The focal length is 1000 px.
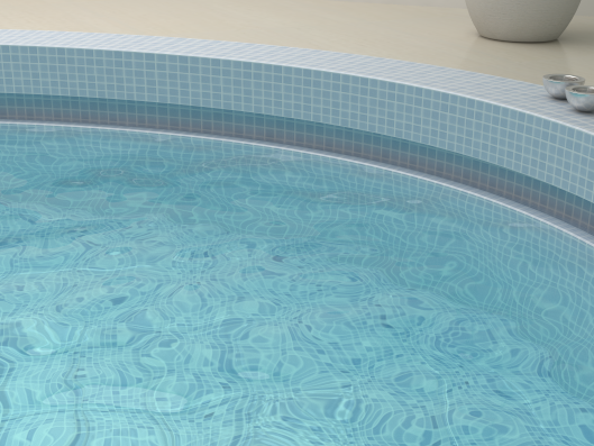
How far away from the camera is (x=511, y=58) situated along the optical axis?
444cm

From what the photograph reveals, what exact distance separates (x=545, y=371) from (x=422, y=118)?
1.48 m

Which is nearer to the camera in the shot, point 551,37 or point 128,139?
point 128,139

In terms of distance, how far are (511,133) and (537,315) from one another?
35.1 inches

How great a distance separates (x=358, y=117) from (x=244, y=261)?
1.07 metres

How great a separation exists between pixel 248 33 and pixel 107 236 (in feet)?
7.29

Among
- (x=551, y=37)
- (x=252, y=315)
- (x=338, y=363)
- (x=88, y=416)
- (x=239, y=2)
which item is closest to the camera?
(x=88, y=416)

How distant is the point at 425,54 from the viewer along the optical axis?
4513 millimetres

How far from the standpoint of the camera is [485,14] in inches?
190

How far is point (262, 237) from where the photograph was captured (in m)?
3.02

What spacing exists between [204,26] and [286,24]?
44cm

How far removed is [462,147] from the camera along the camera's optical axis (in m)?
3.42

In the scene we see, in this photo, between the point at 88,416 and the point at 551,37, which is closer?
the point at 88,416

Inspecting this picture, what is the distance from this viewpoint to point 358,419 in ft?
6.67

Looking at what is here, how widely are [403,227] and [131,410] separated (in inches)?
51.5

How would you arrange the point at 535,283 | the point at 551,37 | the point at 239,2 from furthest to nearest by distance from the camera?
1. the point at 239,2
2. the point at 551,37
3. the point at 535,283

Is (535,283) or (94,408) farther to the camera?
(535,283)

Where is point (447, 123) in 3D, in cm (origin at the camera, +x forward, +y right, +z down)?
(345, 52, -35)

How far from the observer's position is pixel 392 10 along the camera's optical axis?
582 centimetres

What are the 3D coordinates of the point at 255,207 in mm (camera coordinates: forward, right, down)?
(3288, -136, -51)

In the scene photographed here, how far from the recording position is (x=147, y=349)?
2.32 metres

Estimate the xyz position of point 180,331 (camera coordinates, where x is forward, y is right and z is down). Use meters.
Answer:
(2.41, -0.28, 0.26)

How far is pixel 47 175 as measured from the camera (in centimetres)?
359
